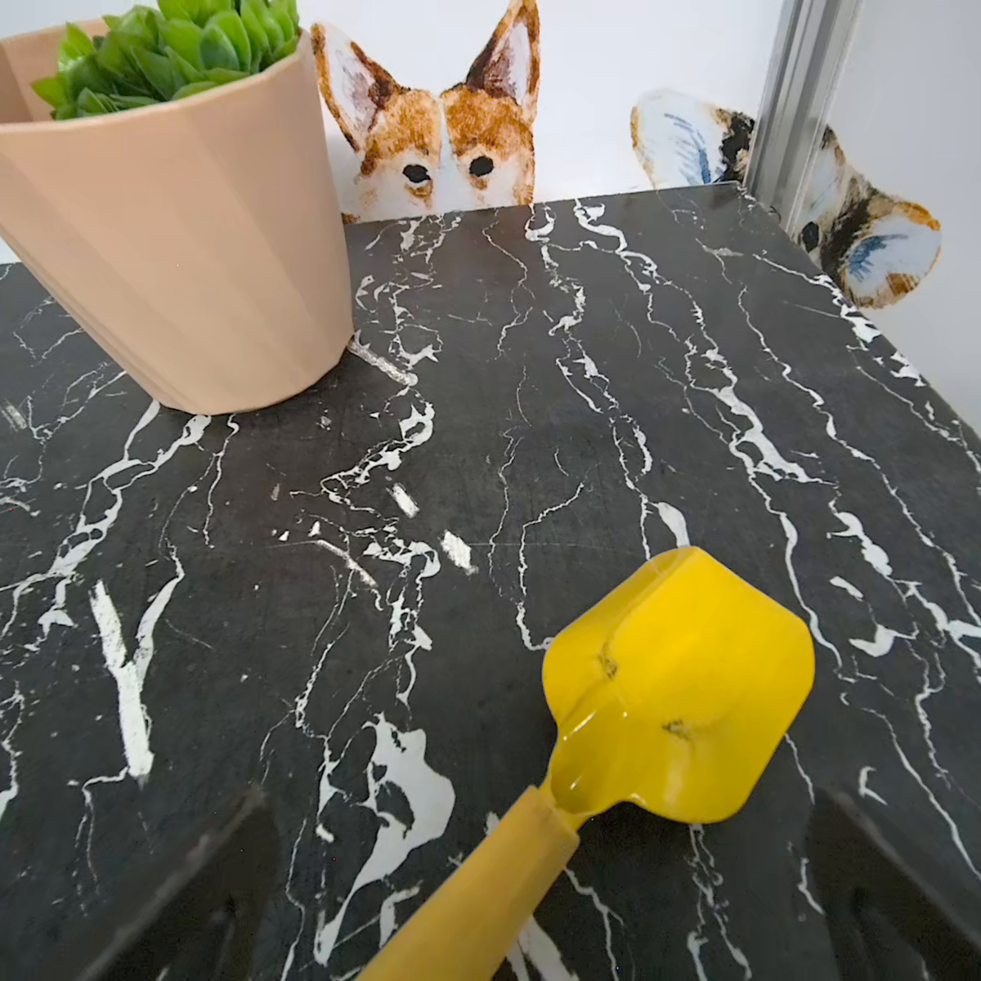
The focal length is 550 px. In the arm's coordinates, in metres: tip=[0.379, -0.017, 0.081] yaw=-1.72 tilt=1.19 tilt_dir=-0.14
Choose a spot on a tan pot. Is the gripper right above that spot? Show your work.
Tan pot: pixel (167, 212)
Spot straight below the gripper: (552, 863)
Offset right in the picture ~ -0.130 m
Offset up in the picture ~ 0.164 m
Picture right, in the arm's axes = (cos(yaw), sin(yaw)) = (cos(-1.72), sin(-1.72)) = (-0.149, -0.989)
Picture up, in the arm's axes = (-sin(yaw), cos(yaw)) = (0.989, -0.149)
Move = offset right * picture right + offset up * picture up = -0.130 * (-0.149, -0.989) + 0.164 * (0.989, -0.149) = (0.182, 0.104) m
Goal = tip + move = (0.379, -0.017) + (0.182, 0.104) = (0.561, 0.087) m
Length of the move = sqrt(0.182**2 + 0.104**2) = 0.210 m
Lined up (within 0.02 m)? 0.210 >= 0.02, so no
